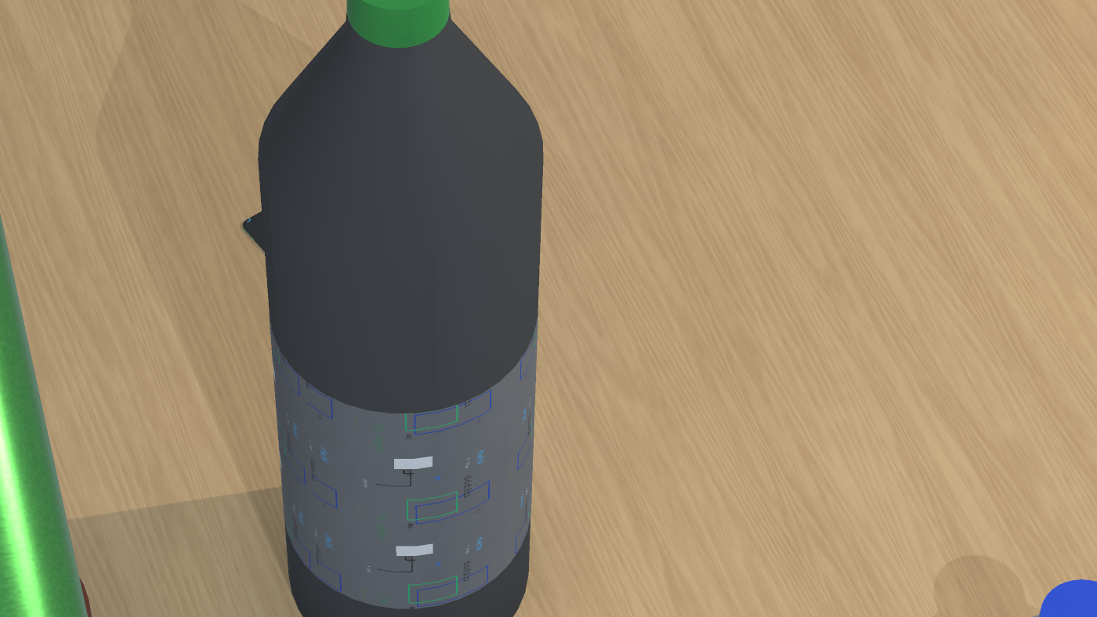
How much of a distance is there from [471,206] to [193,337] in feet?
0.980

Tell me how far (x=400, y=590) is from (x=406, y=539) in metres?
0.032

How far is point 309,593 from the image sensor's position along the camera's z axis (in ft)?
3.658

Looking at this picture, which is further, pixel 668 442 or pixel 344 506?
pixel 668 442

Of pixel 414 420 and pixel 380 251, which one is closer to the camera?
pixel 380 251

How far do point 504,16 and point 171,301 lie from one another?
201 millimetres

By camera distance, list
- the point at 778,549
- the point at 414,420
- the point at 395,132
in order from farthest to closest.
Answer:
the point at 778,549, the point at 414,420, the point at 395,132

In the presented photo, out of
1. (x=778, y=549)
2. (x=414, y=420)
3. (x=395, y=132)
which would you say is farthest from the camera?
(x=778, y=549)

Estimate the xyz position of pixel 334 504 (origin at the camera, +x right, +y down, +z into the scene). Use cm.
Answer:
(-7.2, 6.6, 105.4)

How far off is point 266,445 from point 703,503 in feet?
0.544

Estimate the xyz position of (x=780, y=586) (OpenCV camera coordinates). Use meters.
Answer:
(0.085, 0.102, 1.150)

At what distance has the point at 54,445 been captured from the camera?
3.874 ft

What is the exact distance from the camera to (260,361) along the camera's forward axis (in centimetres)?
120.8

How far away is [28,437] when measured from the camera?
55.8 cm

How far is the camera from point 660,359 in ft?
3.980

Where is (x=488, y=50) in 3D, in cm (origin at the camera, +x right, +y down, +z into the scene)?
(-2.5, -10.8, 131.0)

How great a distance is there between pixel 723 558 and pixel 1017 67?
28.0 centimetres

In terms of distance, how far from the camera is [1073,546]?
3.818 feet

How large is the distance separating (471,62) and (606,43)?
38.5 cm

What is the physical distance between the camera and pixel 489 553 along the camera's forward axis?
108.6 centimetres

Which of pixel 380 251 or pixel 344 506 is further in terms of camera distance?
pixel 344 506

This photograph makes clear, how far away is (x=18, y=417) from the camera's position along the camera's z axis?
55.7 centimetres

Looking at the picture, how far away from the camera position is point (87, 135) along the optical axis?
1276 mm
